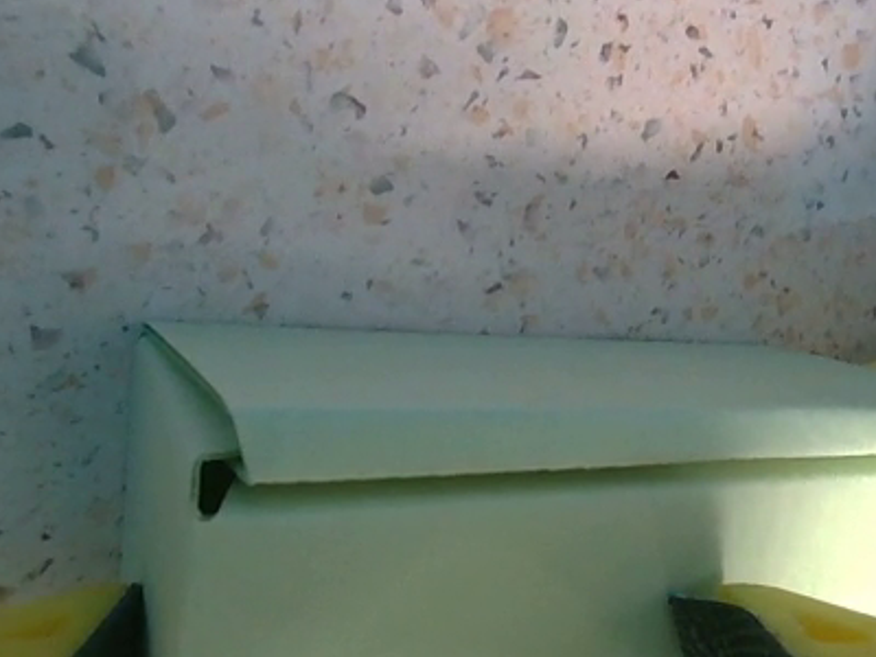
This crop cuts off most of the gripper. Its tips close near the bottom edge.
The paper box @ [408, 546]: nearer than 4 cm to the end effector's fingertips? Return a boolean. True
